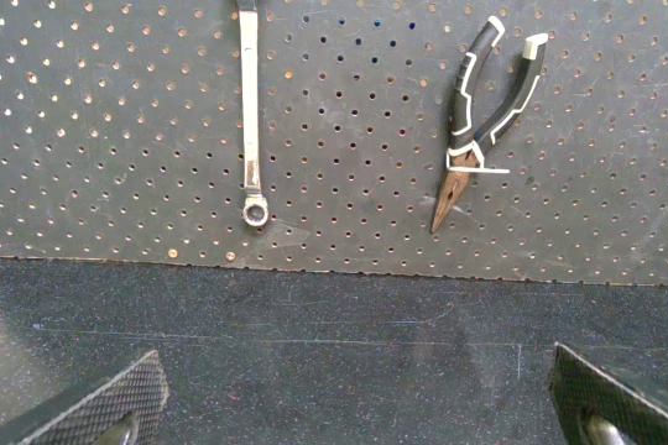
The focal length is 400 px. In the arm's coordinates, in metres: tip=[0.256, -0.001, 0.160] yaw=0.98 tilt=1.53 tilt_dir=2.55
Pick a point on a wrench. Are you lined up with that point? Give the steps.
Wrench: pixel (251, 118)
Going straight down, the gripper lands: below the picture
Offset right in the picture ≈ -0.090 m
Offset up in the picture ≈ 0.240 m
Picture right, in the arm's axes = (cos(yaw), sin(yaw)) = (cos(0.98), sin(0.98)) = (0.557, 0.830)
Picture up, in the arm's axes = (-sin(yaw), cos(yaw)) = (-0.830, 0.557)
Move = offset right × picture right + offset up × picture up = -0.090 × (0.557, 0.830) + 0.240 × (-0.830, 0.557) = (-0.249, 0.059) m
Target = tip + move = (0.256, -0.001) + (-0.249, 0.059) = (0.007, 0.058) m
Distance to move = √((-0.249)² + 0.059²) = 0.256 m
Lined up (within 0.02 m)? 0.256 ≥ 0.02, so no
